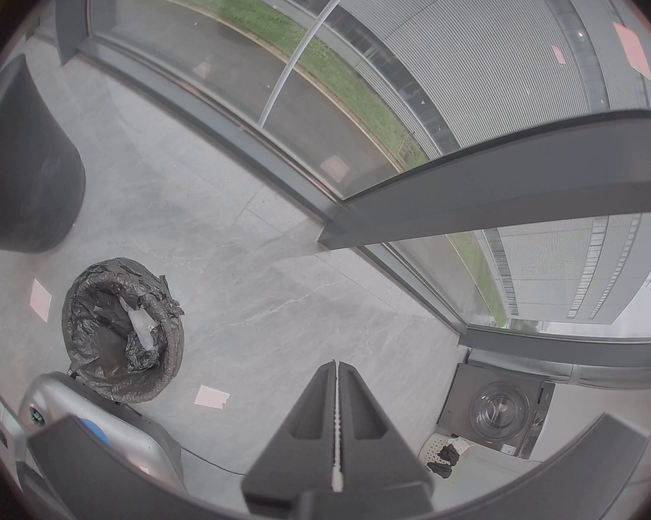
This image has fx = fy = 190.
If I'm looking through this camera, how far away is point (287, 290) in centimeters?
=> ~63.7 cm.
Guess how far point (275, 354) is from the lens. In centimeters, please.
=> ~60.3 cm.
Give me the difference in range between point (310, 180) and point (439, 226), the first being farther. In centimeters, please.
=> ~30.0 cm.
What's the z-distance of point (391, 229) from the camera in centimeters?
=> ~42.7 cm.
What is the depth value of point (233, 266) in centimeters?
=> ~54.8 cm.
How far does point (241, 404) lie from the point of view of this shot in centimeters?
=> ~51.7 cm.
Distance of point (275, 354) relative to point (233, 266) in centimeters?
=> ~31.9 cm.
